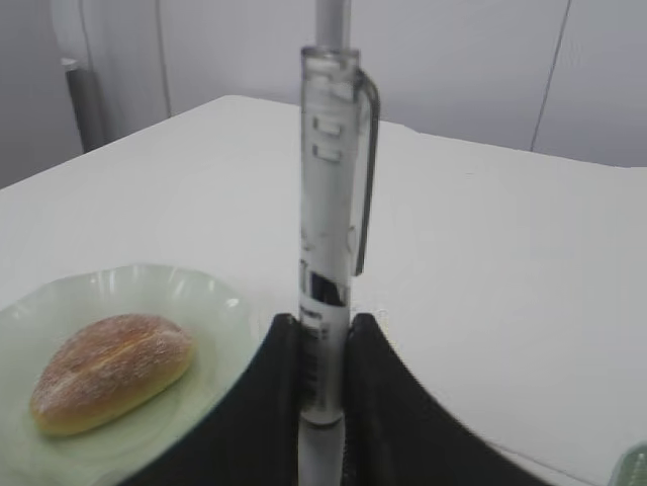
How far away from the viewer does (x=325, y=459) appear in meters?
0.119

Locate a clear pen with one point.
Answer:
[332, 204]

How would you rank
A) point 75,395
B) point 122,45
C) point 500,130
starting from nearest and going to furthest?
point 75,395 → point 500,130 → point 122,45

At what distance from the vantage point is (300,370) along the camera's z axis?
0.105m

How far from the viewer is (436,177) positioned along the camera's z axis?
2.417ft

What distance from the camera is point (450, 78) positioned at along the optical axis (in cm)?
91.8

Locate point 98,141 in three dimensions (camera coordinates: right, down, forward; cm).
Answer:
(-74.0, -26.9, 163.2)

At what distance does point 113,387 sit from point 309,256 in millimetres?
304

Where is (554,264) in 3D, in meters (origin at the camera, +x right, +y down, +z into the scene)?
(0.251, 0.045, 0.547)

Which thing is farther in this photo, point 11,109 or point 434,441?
point 11,109

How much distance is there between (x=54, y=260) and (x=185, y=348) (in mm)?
259

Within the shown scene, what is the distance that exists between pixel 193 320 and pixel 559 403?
1.001 feet

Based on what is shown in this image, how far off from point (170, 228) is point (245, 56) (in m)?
0.604

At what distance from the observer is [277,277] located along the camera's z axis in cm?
52.6

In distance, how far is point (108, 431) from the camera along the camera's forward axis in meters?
0.361

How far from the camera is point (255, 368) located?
0.091 metres

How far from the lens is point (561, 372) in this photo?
0.416 meters
